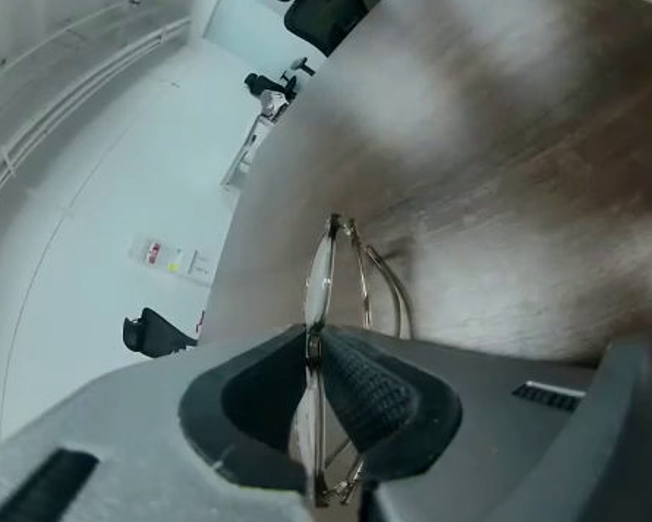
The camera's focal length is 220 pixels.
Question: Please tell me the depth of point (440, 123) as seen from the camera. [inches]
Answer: Maybe 5.3 inches.

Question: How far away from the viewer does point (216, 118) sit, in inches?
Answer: Approximately 99.4 inches.

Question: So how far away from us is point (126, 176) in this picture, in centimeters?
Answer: Looks like 170.7 centimeters.

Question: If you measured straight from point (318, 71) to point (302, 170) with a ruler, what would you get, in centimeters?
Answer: My estimate is 39.7 centimeters.

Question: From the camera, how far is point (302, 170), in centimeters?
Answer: Its depth is about 31.1 centimeters.

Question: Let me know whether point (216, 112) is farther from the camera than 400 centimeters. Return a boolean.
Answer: false

